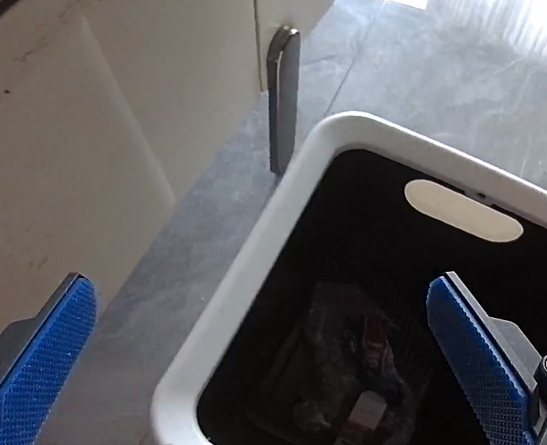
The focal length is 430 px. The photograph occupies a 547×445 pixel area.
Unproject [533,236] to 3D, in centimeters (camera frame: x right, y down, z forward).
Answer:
(14.8, 1.2, 21.0)

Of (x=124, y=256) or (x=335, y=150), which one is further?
(x=124, y=256)

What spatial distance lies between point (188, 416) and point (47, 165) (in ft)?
0.458

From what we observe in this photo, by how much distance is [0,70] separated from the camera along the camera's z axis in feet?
0.457

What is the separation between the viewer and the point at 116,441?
1.340 ft

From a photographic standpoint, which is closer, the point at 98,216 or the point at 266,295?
the point at 266,295

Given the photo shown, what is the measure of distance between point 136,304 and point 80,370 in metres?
0.108

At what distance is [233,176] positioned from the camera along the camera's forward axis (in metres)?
0.549

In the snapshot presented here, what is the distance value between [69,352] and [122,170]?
7.29 inches

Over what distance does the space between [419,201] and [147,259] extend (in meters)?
0.357

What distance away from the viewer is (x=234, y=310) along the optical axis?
7.47 inches

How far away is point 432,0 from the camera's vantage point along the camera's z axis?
0.719 metres

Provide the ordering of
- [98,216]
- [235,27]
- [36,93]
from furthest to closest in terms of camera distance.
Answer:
[235,27] → [98,216] → [36,93]

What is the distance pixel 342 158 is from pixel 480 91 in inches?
20.04

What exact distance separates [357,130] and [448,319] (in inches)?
5.66

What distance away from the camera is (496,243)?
0.236 m

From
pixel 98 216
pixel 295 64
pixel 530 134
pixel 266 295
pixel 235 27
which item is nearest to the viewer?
pixel 266 295

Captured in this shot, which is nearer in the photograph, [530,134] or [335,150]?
[335,150]

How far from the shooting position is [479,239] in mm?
245

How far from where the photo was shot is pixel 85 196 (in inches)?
9.26

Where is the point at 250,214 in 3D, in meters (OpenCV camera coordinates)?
(-0.028, -0.010, 0.525)

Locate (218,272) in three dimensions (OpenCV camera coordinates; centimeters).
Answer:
(-6.4, 5.9, 49.4)

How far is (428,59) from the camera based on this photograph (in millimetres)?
640
